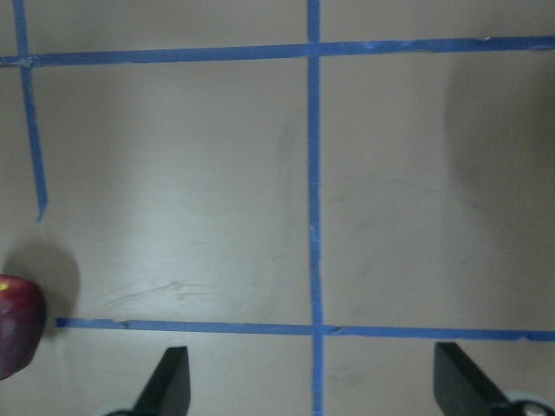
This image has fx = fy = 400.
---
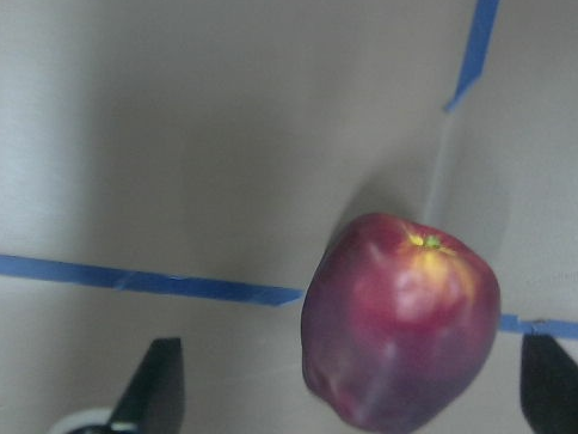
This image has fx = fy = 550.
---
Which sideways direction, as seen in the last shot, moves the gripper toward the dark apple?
right

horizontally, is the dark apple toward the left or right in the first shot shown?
left

